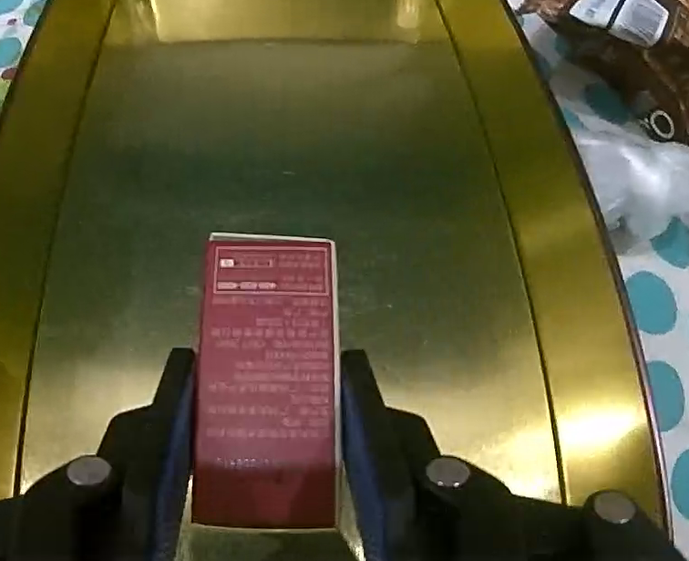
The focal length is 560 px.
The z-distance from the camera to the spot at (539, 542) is 7.4 cm.
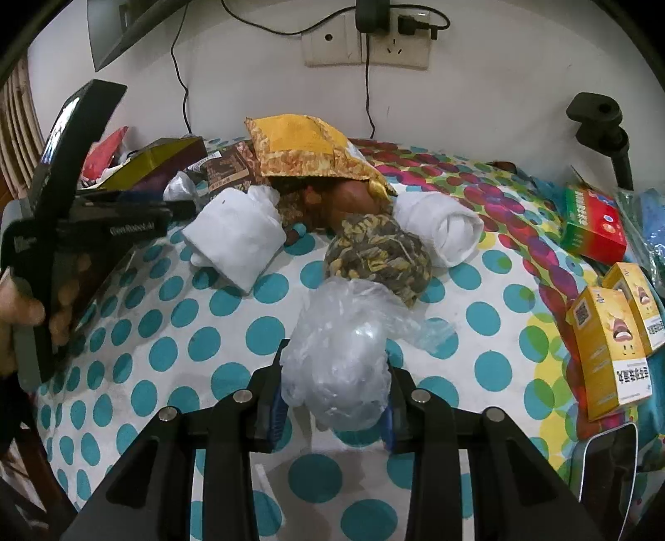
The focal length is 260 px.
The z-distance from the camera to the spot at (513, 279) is 14.8 cm.
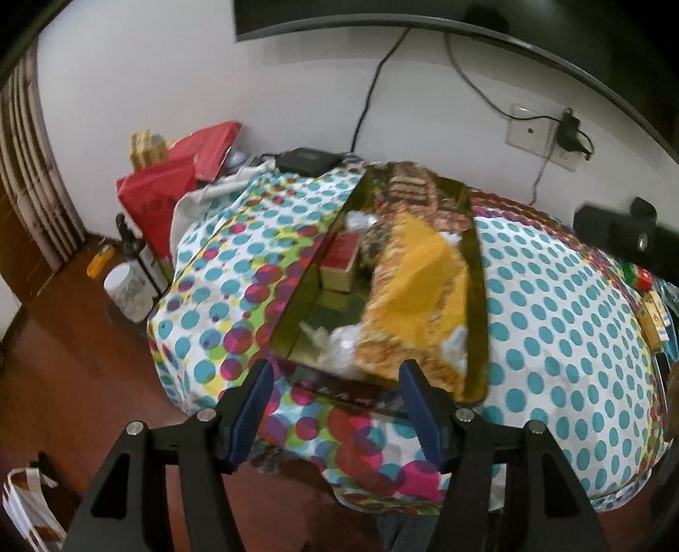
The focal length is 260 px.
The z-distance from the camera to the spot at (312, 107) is 45.1 cm.
